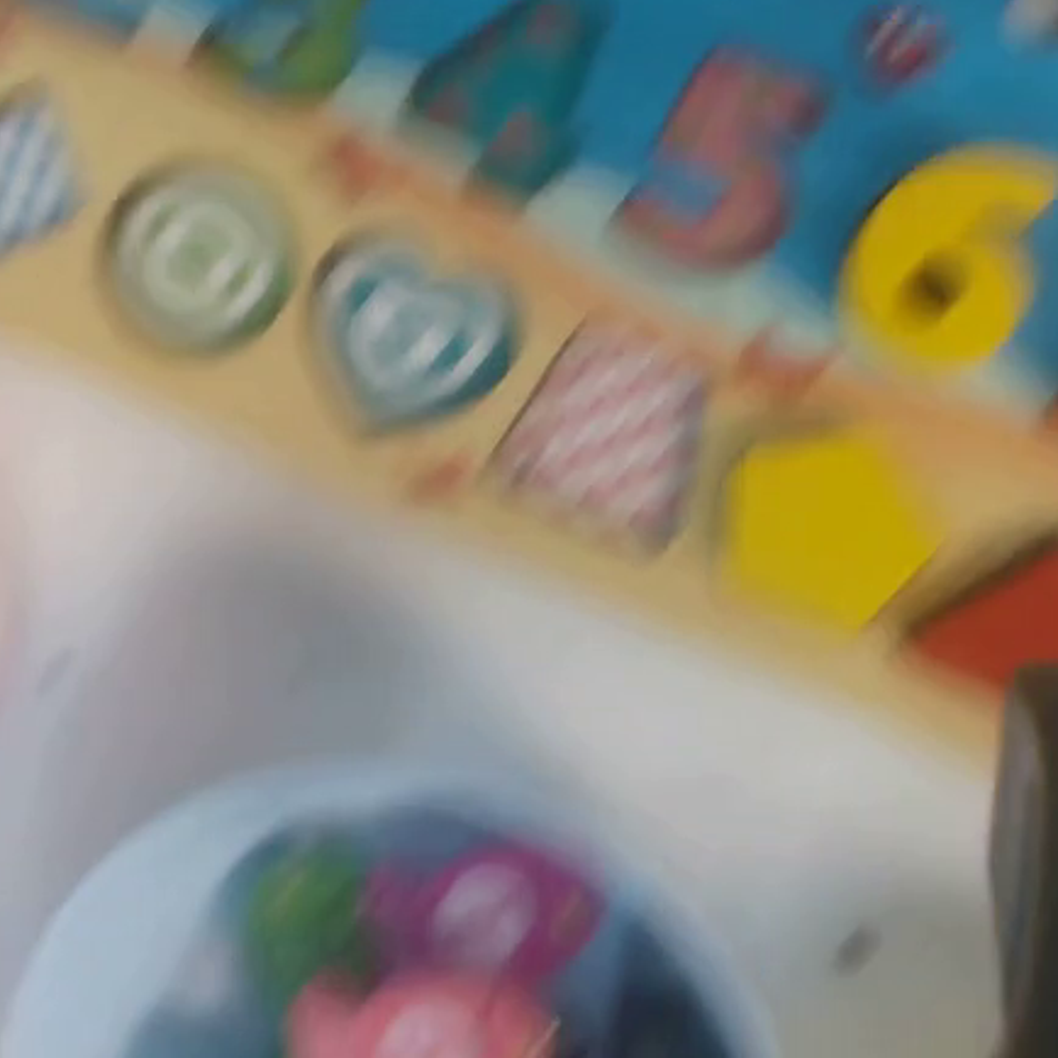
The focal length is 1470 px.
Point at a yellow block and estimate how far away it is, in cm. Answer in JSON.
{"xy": [830, 532], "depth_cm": 25.9}
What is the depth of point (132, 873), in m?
0.26
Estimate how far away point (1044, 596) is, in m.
0.26
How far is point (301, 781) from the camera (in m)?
0.26
